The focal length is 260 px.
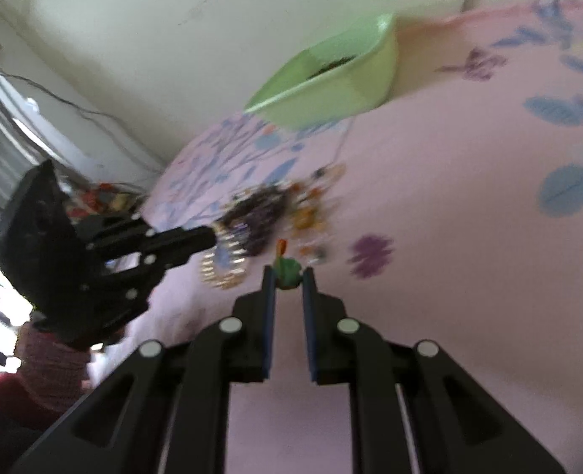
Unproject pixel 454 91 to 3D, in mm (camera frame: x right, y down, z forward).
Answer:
(131, -112, 152)

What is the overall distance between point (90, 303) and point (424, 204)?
0.219m

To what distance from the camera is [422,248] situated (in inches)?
4.63

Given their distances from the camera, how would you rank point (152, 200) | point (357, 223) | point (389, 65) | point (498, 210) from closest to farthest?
point (498, 210), point (357, 223), point (389, 65), point (152, 200)

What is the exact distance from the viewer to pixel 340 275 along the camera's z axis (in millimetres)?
142

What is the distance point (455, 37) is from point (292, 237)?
290 millimetres

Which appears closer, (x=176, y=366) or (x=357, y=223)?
(x=176, y=366)

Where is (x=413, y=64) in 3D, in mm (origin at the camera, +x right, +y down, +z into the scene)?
(131, -178, 207)

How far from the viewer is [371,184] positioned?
0.162 meters

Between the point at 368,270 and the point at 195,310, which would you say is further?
the point at 195,310

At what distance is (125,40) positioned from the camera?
352 mm

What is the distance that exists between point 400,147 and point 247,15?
32.7 cm

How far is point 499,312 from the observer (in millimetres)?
77

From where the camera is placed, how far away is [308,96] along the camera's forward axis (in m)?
0.212

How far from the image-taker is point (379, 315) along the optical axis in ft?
0.377

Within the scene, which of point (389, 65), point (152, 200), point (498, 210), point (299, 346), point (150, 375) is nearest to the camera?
point (150, 375)

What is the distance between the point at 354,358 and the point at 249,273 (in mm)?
135

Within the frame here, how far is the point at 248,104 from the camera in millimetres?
275

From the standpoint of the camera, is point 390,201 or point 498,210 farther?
point 390,201

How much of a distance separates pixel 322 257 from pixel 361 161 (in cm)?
7.9

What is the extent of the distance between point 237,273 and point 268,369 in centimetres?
13.5

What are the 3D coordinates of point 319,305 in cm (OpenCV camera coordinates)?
(1.1, 2.6, 9.6)

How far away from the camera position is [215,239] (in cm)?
18.0
